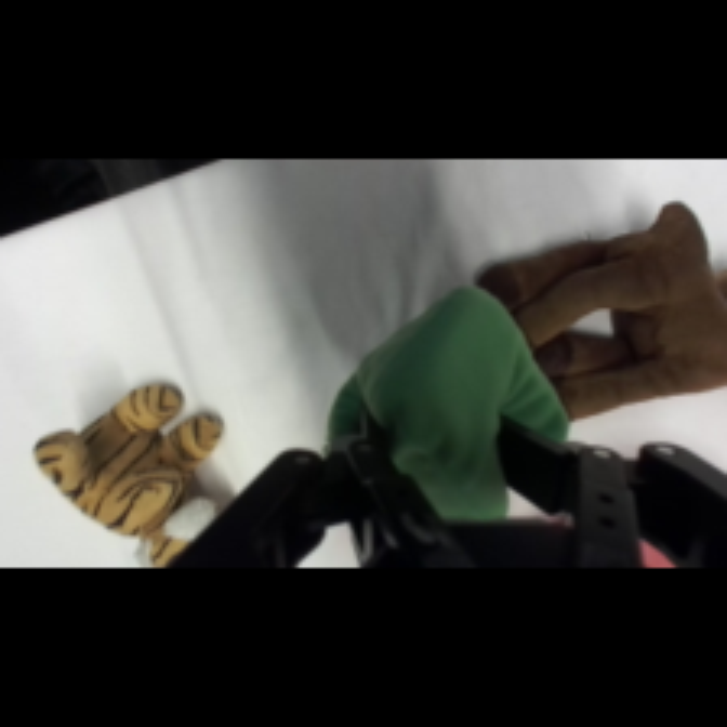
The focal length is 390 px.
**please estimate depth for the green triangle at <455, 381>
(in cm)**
13.4cm from the camera.

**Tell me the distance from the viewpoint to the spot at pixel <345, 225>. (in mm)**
Its depth is about 258mm.

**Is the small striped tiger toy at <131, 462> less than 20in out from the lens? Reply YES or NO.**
YES

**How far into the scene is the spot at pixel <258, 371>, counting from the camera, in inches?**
11.0in.

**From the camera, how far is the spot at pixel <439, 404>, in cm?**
Looks like 13.1cm.

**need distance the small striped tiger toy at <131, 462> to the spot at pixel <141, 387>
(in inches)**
My estimate is 2.0in.

